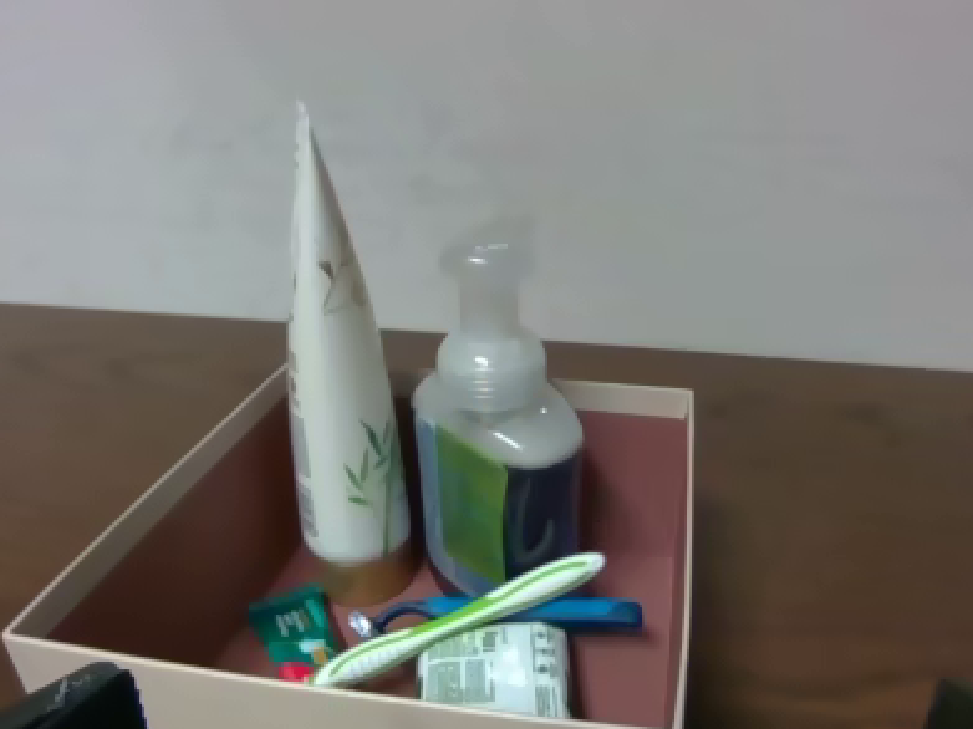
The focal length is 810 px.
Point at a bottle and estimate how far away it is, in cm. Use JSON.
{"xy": [496, 419], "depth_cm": 29.6}
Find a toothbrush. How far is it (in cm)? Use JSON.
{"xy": [558, 575], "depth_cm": 30.6}
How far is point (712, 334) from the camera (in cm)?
59.6
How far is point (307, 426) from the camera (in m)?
0.313
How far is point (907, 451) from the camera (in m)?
0.478
